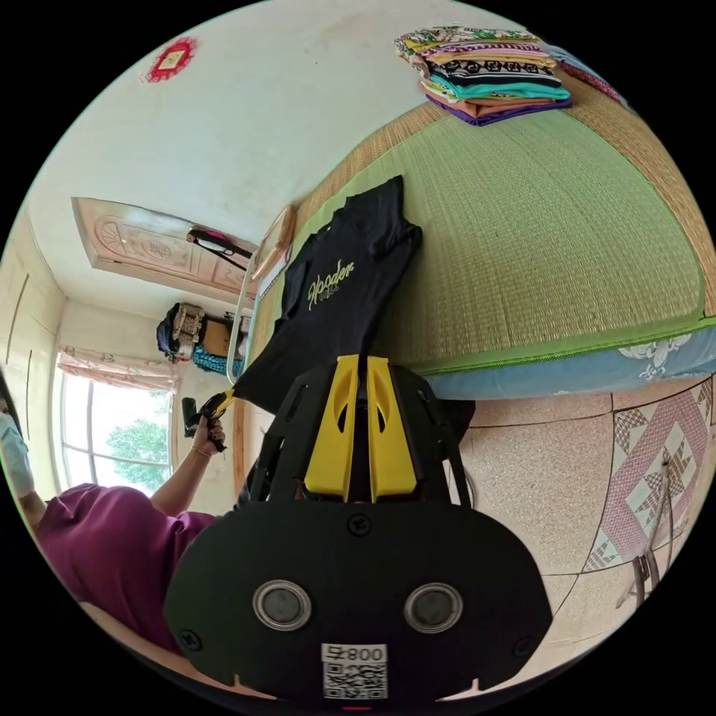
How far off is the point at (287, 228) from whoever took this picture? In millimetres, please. Approx. 969 millimetres.
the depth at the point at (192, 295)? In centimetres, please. Approx. 191.4 centimetres.
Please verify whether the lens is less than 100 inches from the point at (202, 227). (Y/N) Y.
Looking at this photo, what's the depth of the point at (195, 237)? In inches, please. Approx. 43.0 inches.
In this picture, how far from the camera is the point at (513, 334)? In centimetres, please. Approx. 23.7 centimetres.
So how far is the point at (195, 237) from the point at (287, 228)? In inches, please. Approx. 34.4 inches.
